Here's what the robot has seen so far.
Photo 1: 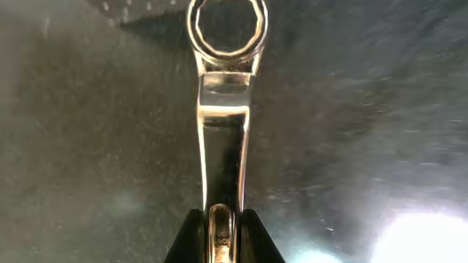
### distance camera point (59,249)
approx. 275 millimetres

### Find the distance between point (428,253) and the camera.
approx. 204 millimetres

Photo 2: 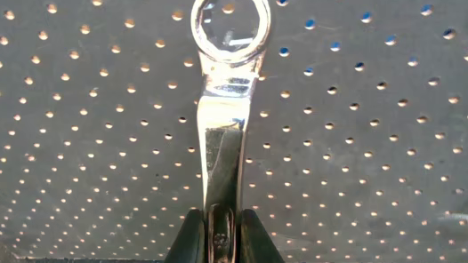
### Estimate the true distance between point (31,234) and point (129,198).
approx. 141 millimetres

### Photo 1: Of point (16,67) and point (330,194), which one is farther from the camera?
point (16,67)

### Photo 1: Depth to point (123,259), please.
approx. 258 millimetres

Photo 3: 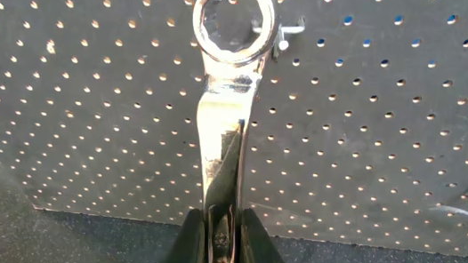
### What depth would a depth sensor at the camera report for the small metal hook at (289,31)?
approx. 168 millimetres

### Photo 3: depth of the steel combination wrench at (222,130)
approx. 78 millimetres

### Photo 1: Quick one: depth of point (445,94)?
approx. 208 millimetres

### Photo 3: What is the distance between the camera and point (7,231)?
approx. 329 millimetres

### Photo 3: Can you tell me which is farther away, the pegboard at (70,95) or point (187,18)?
the pegboard at (70,95)

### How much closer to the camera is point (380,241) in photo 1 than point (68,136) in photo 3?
41 millimetres

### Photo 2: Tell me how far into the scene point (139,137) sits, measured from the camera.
approx. 194 millimetres

